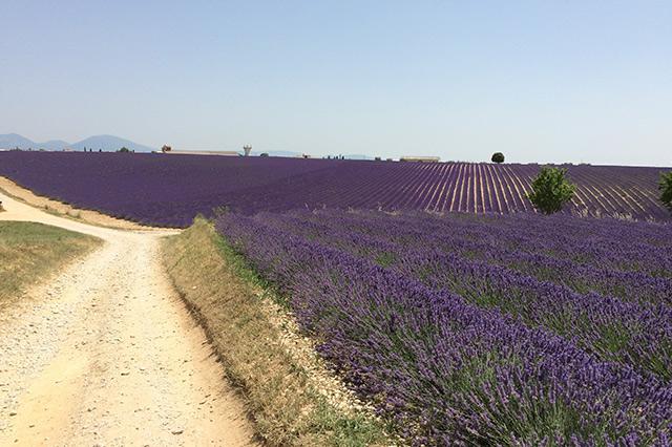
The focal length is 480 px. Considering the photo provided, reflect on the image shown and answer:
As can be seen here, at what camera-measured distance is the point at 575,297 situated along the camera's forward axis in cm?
421

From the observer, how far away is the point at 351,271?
218 inches

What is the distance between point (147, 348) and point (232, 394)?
87.3 inches

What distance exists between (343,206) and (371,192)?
5757mm

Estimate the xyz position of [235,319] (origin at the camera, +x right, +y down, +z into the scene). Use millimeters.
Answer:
(-1324, 1269, 6402)

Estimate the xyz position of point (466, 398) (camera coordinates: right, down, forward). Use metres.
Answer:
(0.77, 1.03, 2.85)

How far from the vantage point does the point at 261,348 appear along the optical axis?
5121 millimetres

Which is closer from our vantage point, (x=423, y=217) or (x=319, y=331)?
(x=319, y=331)

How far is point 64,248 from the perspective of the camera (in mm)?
13469

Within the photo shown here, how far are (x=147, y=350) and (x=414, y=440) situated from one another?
451 cm

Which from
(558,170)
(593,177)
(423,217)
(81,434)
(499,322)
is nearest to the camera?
(499,322)

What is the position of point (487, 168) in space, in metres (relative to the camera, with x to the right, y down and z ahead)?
(14.21, -5.16, 45.41)

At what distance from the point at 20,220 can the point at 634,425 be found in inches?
862

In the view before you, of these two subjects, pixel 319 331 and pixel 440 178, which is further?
pixel 440 178

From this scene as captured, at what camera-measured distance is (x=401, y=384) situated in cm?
324

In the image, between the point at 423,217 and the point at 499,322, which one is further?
the point at 423,217

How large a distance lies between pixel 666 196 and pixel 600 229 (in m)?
13.3

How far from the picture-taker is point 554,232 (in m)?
10.4

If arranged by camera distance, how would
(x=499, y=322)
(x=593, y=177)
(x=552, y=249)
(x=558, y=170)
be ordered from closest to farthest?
(x=499, y=322) → (x=552, y=249) → (x=558, y=170) → (x=593, y=177)

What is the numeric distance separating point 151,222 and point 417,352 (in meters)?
22.9

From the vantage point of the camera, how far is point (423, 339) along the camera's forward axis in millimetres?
3729

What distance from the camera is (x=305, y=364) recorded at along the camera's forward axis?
14.7 ft

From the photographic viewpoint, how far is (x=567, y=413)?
7.73 feet
